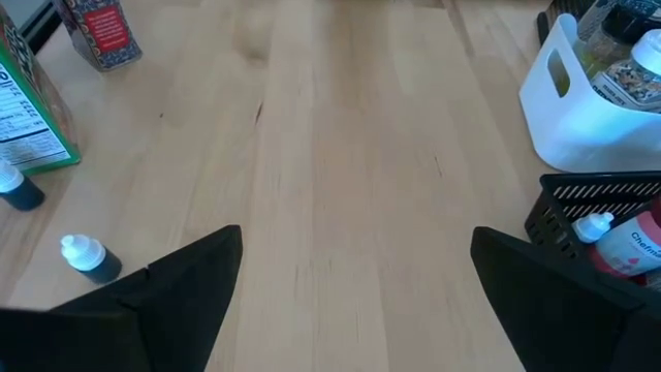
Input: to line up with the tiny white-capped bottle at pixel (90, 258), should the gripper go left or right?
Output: left
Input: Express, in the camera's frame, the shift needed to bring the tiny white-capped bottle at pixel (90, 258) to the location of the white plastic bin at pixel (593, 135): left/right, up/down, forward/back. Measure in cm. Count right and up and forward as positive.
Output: (35.6, 8.3, 7.6)
